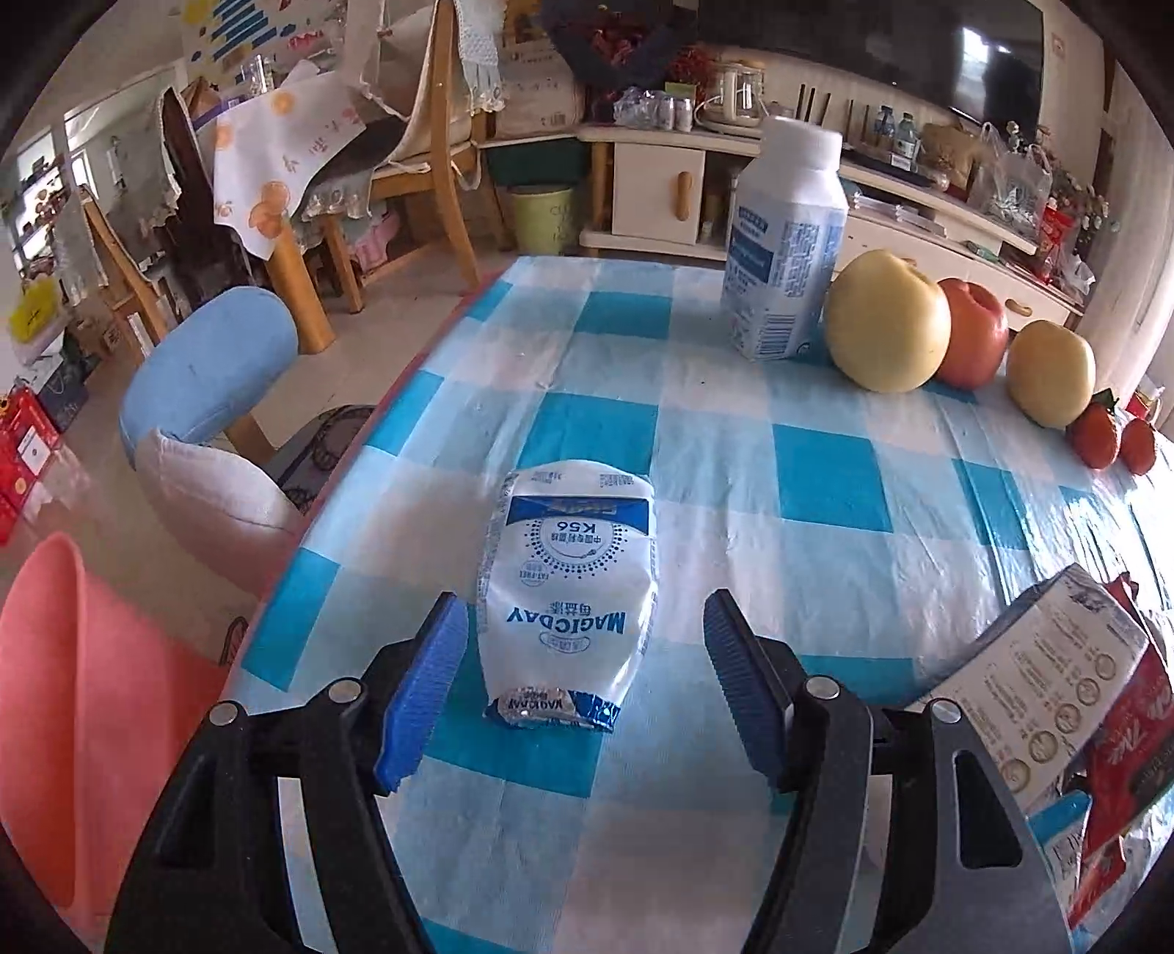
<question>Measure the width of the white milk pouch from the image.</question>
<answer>5.3 cm</answer>
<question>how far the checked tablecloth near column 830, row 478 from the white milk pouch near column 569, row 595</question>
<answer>13.1 cm</answer>
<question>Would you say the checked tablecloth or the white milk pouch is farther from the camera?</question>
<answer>the checked tablecloth</answer>
